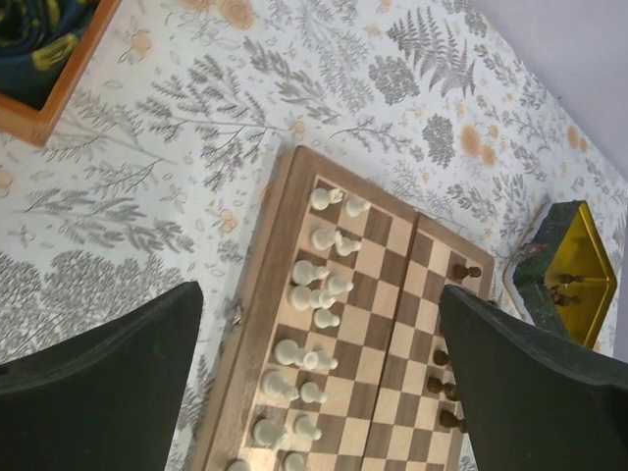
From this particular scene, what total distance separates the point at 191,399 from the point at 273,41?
0.977 ft

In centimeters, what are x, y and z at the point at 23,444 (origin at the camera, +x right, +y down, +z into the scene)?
(-4.3, 3.1, 6.3)

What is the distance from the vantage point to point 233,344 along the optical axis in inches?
12.40

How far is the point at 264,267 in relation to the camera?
0.32 metres

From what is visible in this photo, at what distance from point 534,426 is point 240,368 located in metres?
0.25

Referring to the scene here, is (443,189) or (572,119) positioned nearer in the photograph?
(443,189)

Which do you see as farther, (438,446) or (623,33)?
(623,33)

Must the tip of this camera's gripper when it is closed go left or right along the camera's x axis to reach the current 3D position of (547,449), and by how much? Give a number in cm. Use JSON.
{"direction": "right", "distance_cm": 4.0}

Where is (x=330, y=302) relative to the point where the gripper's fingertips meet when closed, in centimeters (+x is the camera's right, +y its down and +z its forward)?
(1.0, 3.2, 18.2)

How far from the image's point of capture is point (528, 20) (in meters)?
0.55

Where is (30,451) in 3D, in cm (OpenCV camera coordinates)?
(-4.3, 3.3, 6.5)

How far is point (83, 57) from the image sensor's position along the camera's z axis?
0.24m

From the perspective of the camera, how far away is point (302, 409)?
1.092 feet

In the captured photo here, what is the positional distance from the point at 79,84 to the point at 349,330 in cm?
27.1

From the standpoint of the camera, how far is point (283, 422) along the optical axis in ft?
1.06

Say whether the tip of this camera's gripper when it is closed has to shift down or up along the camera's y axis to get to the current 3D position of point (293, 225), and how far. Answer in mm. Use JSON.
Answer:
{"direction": "up", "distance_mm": 29}

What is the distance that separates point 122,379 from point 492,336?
8.6 cm

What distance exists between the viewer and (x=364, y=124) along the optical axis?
0.42m

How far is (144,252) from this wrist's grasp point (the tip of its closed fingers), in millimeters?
192

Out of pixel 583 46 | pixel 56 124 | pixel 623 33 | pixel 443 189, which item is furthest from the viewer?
pixel 583 46

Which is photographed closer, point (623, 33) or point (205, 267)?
point (205, 267)

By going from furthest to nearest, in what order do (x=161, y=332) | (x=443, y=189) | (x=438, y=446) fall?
(x=443, y=189), (x=438, y=446), (x=161, y=332)

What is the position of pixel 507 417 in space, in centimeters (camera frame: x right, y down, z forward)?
(4.4, 4.1, 9.3)

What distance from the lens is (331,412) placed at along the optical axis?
0.35 meters

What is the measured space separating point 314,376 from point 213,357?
82mm

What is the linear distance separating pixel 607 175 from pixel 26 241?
2.900 ft

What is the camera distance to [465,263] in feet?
1.51
